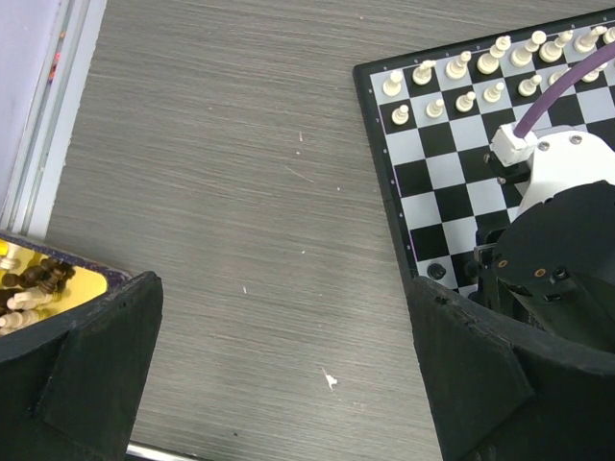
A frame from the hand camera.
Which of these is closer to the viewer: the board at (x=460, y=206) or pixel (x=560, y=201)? pixel (x=560, y=201)
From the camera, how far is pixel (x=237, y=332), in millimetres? around 409mm
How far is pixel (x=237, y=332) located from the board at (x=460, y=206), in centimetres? around 24.9cm
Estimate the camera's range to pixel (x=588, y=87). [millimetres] around 413mm
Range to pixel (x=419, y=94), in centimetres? around 41.5cm
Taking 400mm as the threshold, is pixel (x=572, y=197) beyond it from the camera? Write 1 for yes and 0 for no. 0
